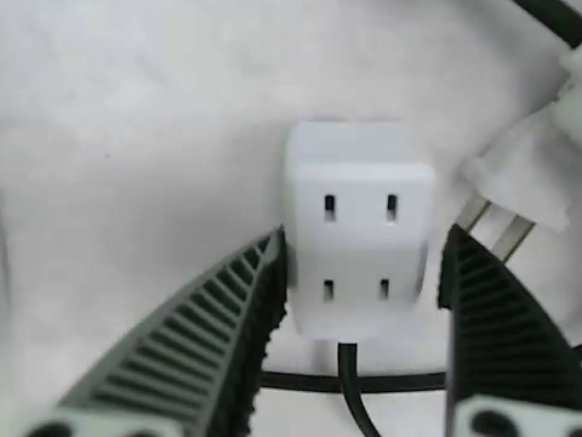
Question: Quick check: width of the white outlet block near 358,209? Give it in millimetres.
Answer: I'd put it at 30 mm.

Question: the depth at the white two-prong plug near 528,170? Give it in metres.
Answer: 0.123 m from the camera.

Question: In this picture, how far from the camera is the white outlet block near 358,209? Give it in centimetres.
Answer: Its depth is about 10.8 cm.

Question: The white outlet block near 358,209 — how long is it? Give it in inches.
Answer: It's about 2.0 in long.

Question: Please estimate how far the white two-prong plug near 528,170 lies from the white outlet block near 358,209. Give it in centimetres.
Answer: 4.2 cm

